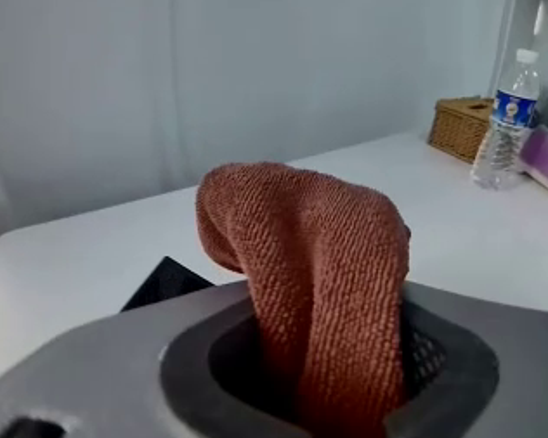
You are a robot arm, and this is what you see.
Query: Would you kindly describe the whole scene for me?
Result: In the foreground, a textured reddish-brown cloth sticks up from a dark opening in a grey device. Behind it is a white table against a pale wall, with part of a black object visible on the left. At the far right are a woven basket, a clear plastic bottle with a blue label and part of something purple.
Query: how far away is the spot at (526,284) from the camera in this shot
Answer in cm.
Result: 20.6 centimetres
Query: Is the point at (167,283) more than 5.4 centimetres from where the picture was taken?
Result: yes
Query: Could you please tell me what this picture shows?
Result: A reddish-brown cloth is bunched up in the dark opening of a grey device, with a white table behind it.
Query: Estimate the camera's range to the spot at (533,142). Answer in cm.
Result: 31.2 centimetres
Query: Please report the distance between the lens and the spot at (123,116). Answer in cm.
Result: 34.4 centimetres
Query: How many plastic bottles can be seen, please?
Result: There is one plastic bottle.
